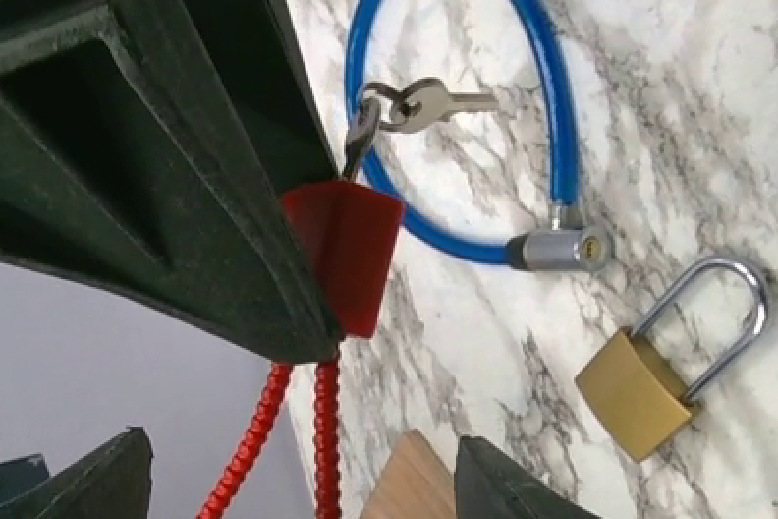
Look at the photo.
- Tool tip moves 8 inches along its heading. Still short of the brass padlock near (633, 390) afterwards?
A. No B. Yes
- A.
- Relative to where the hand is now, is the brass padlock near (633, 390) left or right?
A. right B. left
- A.
